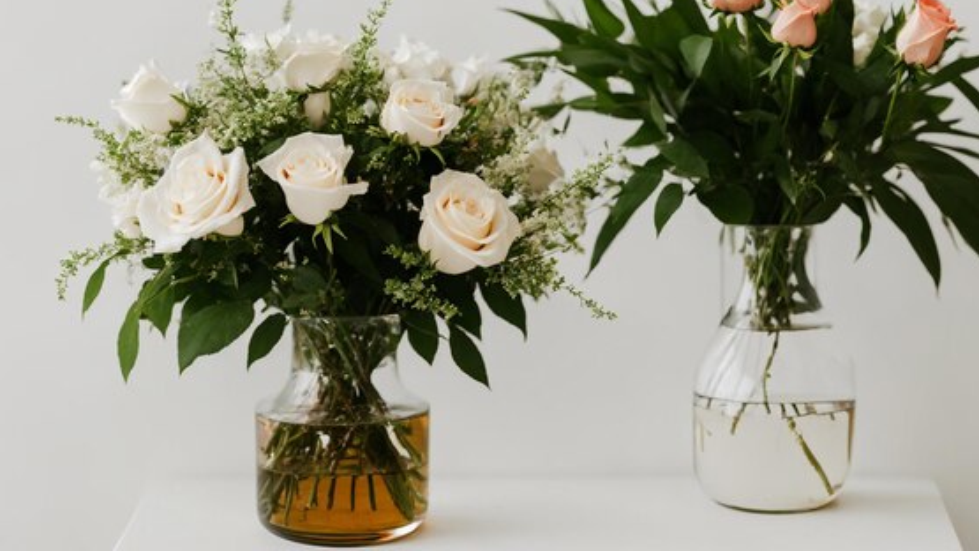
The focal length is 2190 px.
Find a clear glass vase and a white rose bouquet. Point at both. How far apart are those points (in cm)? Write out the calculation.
Clear glass vase: pixel (771, 382), depth ≈ 180.9 cm
White rose bouquet: pixel (334, 195), depth ≈ 162.5 cm
Difference in the image plane ≈ 37.8 cm
Depth difference = 180.9 - 162.5 = 18.4 cm
Distance = √(difference in the image plane² + depth difference²) = √(37.8² + 18.4²) = 42.0 cm
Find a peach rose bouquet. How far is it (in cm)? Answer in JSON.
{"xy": [792, 106], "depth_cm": 177.3}
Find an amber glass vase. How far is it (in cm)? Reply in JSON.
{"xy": [343, 438], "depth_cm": 172.4}
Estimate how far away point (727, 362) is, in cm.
182.5
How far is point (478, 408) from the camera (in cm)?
202.1
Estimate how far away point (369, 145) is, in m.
1.688
